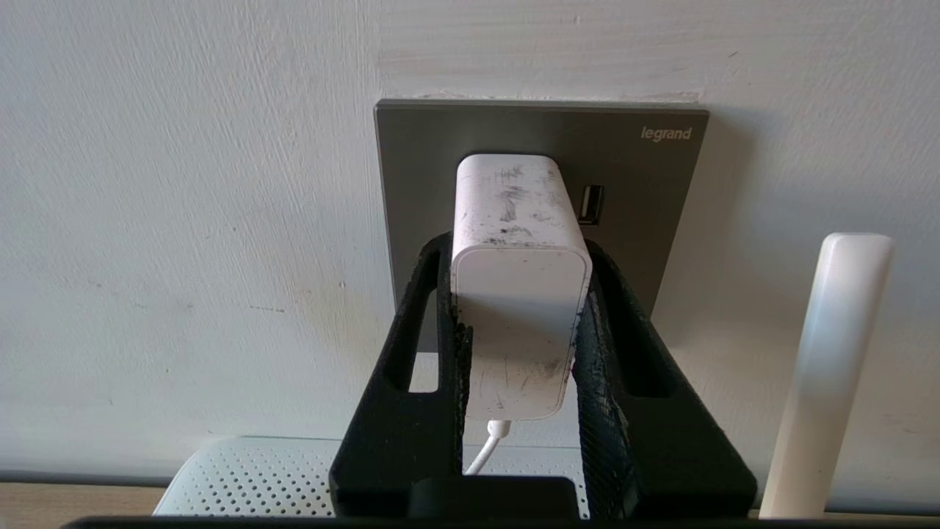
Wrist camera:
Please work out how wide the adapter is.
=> 28 mm
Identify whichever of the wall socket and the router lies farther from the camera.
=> the router
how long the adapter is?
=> 68 mm
